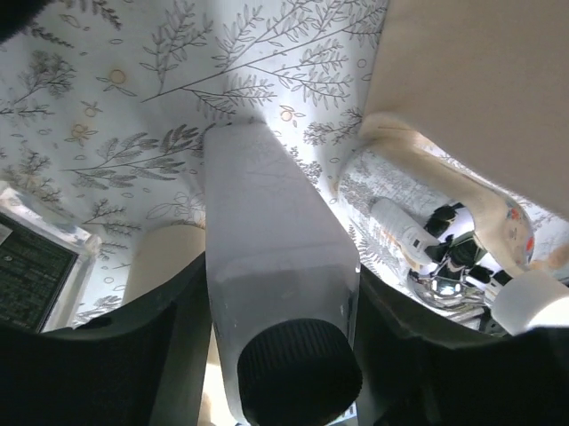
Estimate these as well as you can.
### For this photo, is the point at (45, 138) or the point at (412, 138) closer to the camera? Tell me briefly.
The point at (45, 138), it seems.

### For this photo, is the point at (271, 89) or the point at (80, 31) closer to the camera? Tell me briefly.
The point at (80, 31), it seems.

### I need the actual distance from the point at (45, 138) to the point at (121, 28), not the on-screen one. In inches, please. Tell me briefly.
3.2 in

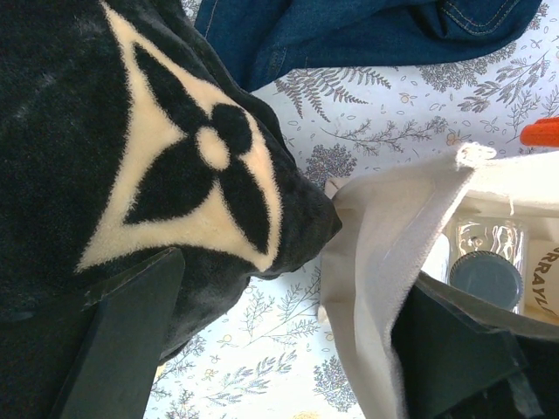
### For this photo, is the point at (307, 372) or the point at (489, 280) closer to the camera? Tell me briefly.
The point at (489, 280), it seems.

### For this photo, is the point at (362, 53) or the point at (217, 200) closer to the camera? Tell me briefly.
The point at (217, 200), it seems.

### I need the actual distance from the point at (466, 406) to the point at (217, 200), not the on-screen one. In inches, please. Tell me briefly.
5.3 in

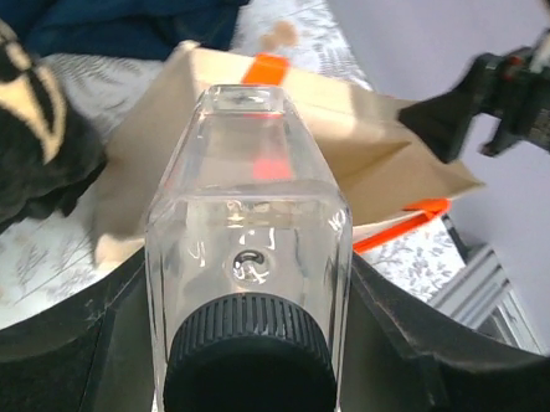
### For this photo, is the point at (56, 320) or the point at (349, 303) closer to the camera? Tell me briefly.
The point at (56, 320), it seems.

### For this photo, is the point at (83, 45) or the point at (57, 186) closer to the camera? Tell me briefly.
The point at (57, 186), it seems.

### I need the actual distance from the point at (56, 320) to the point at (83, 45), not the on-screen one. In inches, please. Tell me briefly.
22.0 in

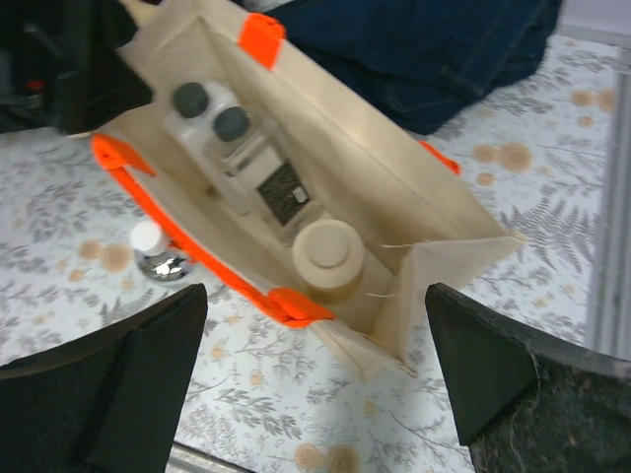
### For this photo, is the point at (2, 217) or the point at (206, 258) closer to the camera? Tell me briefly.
The point at (206, 258), it seems.

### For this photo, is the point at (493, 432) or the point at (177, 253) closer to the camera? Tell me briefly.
The point at (493, 432), it seems.

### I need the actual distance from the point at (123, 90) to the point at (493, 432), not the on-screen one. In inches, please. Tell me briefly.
12.1 in

